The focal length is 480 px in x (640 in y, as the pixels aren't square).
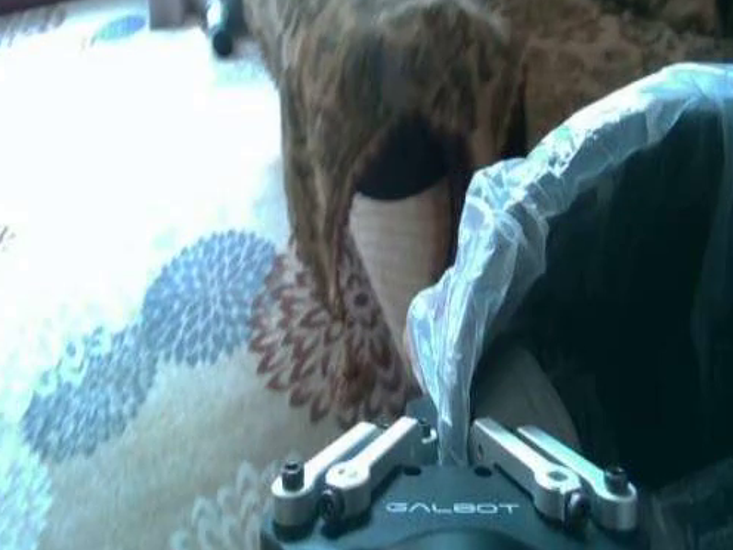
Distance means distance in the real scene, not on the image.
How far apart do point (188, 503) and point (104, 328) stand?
436 mm

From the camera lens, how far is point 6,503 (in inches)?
36.23

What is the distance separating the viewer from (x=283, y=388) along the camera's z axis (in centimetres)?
94.5

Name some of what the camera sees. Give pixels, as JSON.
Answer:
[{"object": "black trash bin", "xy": [717, 336]}]

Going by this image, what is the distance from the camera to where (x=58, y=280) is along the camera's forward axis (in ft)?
4.00

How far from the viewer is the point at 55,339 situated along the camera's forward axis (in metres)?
1.14

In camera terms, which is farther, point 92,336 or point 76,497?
point 92,336

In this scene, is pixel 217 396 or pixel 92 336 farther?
pixel 92 336

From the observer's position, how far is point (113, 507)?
90.2cm

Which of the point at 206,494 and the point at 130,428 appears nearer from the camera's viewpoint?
the point at 206,494

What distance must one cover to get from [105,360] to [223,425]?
33.4 cm

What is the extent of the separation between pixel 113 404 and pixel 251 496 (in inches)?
14.54

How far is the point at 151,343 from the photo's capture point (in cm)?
107.5

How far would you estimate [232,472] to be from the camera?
88.2cm

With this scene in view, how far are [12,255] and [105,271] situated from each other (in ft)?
0.78

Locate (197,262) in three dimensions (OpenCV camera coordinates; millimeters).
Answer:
(-391, -24, 1166)

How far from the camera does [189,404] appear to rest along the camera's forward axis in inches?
38.24

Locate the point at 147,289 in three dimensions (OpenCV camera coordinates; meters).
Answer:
(-0.503, 0.022, 1.164)
